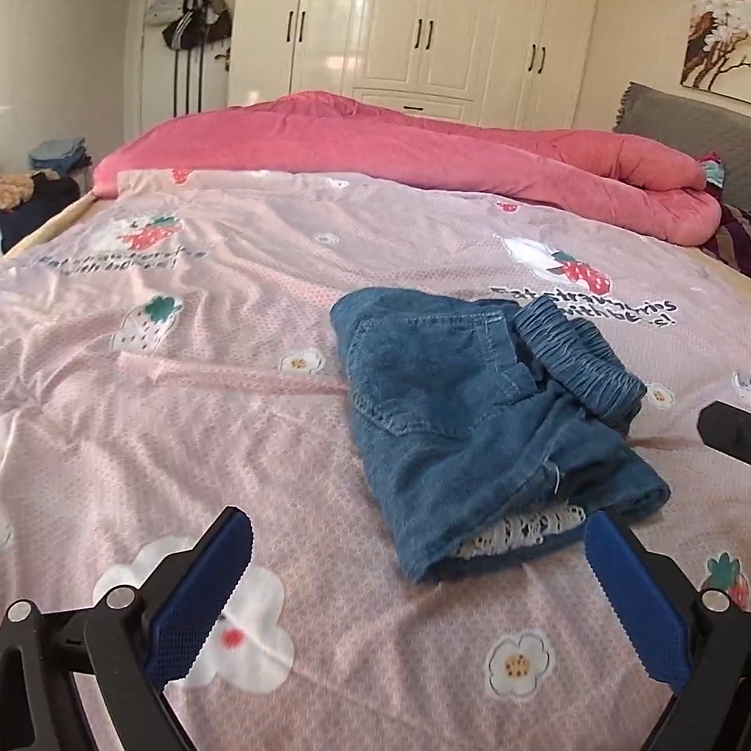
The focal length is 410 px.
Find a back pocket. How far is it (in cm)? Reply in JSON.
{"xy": [436, 373], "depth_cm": 24.9}
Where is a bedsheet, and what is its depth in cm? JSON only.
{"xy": [138, 376], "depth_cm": 25.7}
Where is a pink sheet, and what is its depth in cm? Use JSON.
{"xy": [608, 191], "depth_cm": 78.8}
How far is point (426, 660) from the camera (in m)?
0.16
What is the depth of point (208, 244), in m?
0.43
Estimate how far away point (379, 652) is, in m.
0.16
